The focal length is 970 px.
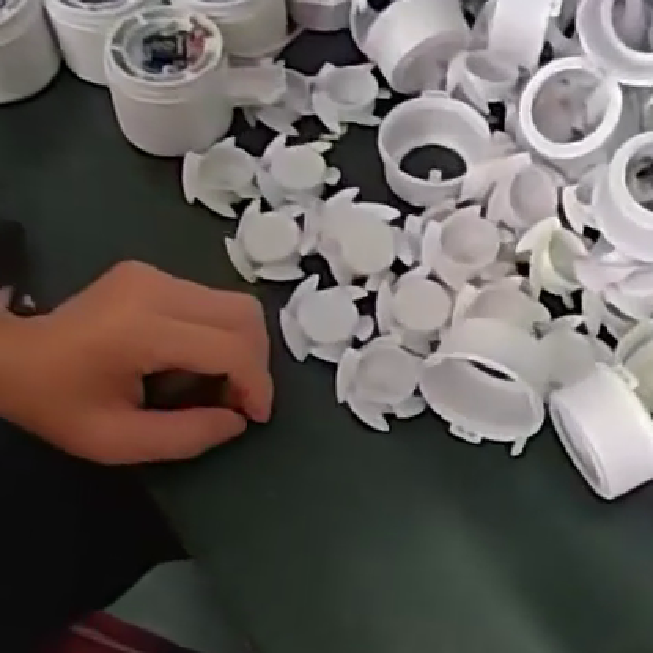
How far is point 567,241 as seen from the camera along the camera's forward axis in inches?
17.45

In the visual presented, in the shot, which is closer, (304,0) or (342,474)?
(342,474)

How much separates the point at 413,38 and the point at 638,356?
197 mm

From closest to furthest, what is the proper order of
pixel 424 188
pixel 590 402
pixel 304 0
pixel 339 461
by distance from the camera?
pixel 590 402 → pixel 339 461 → pixel 424 188 → pixel 304 0

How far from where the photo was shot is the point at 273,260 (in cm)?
45.0

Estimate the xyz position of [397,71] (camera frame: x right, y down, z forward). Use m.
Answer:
(0.037, -0.133, 0.506)

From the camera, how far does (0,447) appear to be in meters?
0.645

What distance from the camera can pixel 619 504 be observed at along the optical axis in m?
0.397

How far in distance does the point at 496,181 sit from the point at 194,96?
14.6cm

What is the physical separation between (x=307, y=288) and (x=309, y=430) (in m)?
0.066

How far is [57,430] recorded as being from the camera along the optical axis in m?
0.401

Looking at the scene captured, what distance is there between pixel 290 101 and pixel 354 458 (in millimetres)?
192

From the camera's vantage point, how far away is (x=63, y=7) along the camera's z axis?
48.4 centimetres

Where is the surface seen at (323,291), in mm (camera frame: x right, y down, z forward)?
(-1, -16, 444)

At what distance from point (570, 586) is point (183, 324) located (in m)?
0.189

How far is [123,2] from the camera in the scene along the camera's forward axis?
48.0cm

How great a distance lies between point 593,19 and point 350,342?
187 millimetres

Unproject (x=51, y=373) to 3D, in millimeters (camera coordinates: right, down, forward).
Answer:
(-110, 19, 398)

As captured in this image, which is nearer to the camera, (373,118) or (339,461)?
(339,461)

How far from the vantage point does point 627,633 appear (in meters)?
0.376

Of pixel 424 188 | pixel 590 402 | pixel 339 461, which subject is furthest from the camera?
pixel 424 188

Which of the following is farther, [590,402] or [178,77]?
[178,77]

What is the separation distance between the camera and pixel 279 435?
0.425 metres
